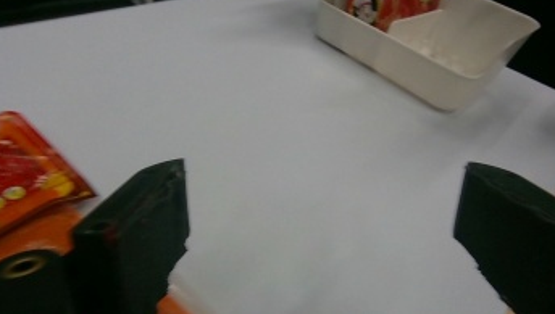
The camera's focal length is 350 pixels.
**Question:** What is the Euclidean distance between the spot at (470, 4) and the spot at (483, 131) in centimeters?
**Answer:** 17.3

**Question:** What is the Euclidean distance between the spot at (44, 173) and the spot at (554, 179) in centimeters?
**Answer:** 44.3

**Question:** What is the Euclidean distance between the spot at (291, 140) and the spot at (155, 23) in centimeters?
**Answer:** 24.6

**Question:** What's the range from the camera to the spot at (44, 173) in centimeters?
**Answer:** 23.2

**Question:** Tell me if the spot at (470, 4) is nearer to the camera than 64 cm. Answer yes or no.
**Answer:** Yes.

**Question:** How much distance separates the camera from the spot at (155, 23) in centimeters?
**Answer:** 43.2

